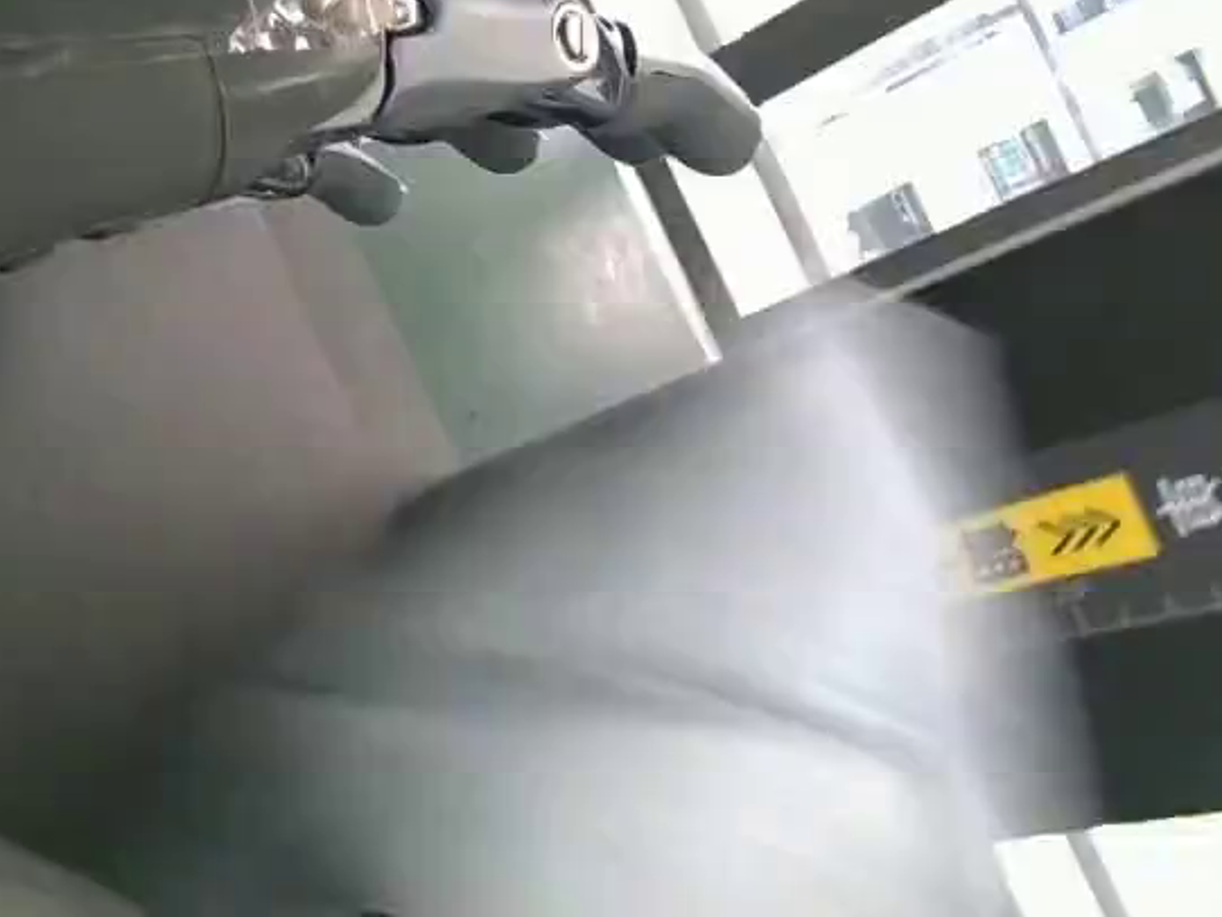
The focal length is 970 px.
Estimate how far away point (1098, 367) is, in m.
0.220
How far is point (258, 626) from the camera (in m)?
0.272
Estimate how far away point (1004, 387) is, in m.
0.231
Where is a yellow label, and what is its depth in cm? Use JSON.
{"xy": [1074, 531], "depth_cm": 22.9}
